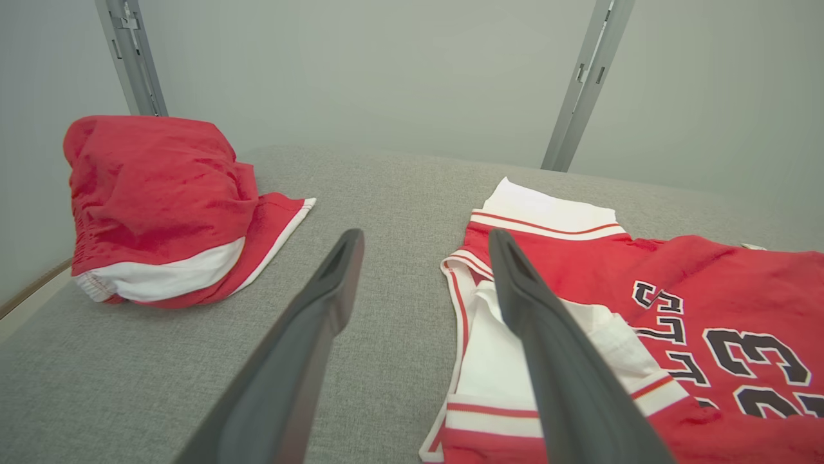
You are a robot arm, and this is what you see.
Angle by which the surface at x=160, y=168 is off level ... 29 deg
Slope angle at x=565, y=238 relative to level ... 5 deg
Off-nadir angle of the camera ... 48 deg
